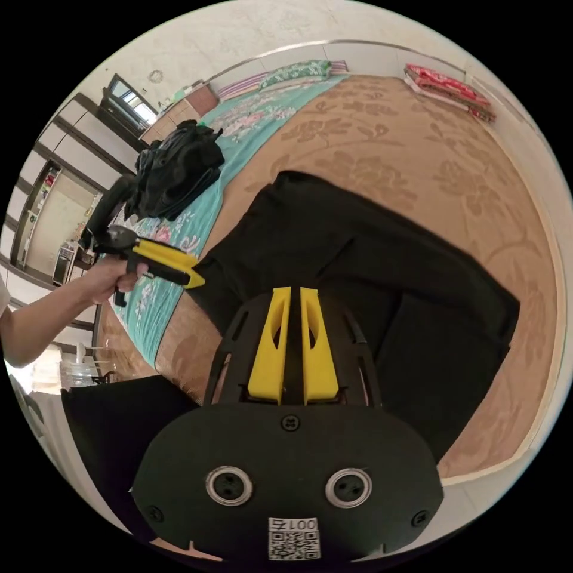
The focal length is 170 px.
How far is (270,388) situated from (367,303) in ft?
0.53

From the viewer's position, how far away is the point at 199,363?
0.23 metres

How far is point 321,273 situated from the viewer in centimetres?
21.0

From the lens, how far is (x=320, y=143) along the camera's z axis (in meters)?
0.30

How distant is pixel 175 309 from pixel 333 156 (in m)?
0.45

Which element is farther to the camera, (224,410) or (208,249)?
(208,249)

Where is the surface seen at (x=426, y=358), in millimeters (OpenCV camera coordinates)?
(162, 76, 146)

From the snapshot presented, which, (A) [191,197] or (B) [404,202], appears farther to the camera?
(A) [191,197]

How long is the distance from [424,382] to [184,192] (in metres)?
0.60

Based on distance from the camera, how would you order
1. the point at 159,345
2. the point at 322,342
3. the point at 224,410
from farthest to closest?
the point at 159,345 → the point at 322,342 → the point at 224,410

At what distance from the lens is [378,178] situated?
229 mm

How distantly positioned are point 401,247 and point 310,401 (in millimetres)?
219

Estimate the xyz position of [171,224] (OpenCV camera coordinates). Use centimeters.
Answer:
(-32.2, -18.9, 37.8)

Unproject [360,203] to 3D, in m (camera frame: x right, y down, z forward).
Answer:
(0.112, -0.138, 0.222)

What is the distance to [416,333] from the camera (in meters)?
0.16

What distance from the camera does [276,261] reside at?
0.23m

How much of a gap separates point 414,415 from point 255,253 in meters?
0.31

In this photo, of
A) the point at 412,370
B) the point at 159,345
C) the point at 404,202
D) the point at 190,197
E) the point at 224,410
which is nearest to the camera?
the point at 224,410

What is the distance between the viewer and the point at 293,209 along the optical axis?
0.25 metres

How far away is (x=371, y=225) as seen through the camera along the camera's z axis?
0.21 metres

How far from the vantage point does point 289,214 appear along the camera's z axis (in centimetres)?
24.6

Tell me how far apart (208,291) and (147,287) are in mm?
247

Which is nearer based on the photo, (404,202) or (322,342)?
(322,342)
